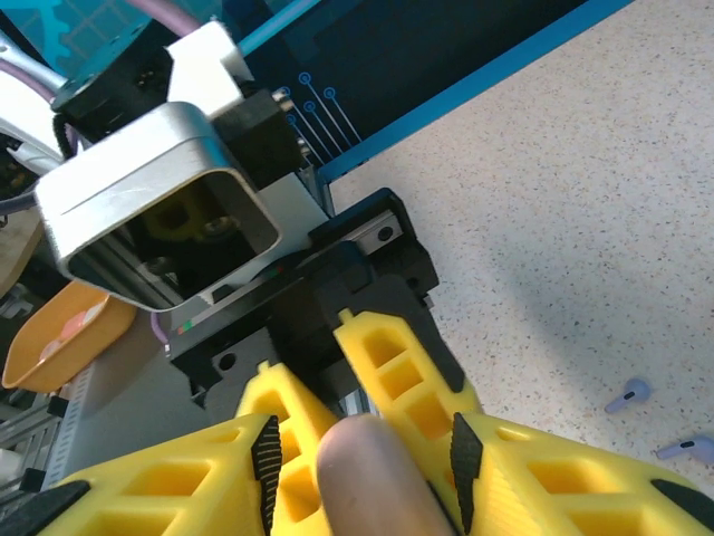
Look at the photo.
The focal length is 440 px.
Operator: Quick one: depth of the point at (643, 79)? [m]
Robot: 0.48
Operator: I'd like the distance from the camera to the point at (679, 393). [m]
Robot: 0.30
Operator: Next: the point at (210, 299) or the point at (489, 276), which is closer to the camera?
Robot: point at (210, 299)
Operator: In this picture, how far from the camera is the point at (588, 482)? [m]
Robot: 0.07
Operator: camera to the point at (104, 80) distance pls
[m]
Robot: 0.15
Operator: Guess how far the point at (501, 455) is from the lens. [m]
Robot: 0.07
